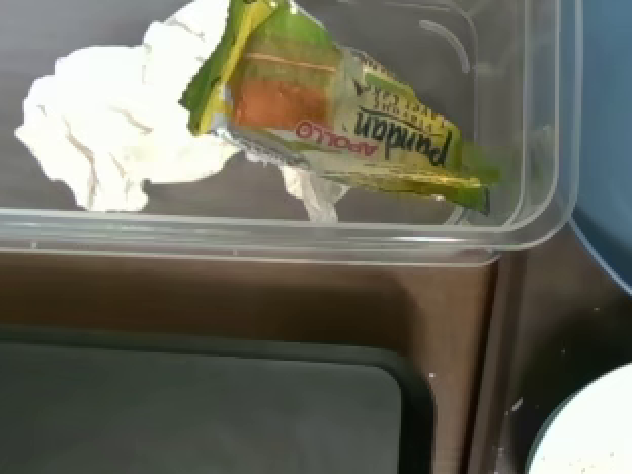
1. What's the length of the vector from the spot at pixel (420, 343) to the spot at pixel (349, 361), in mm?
I'd say 32 mm.
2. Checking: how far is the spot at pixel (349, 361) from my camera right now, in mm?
About 287 mm.
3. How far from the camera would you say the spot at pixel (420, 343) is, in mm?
288 mm or so.
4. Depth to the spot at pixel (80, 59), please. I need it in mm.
It's roughly 265 mm from the lens.
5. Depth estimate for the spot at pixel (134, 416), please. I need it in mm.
Roughly 290 mm.
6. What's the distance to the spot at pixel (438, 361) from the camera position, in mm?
The spot at pixel (438, 361) sits about 286 mm away.
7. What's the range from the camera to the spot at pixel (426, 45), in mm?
I'd say 305 mm.
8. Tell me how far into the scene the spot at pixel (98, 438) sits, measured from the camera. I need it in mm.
Looks like 290 mm.
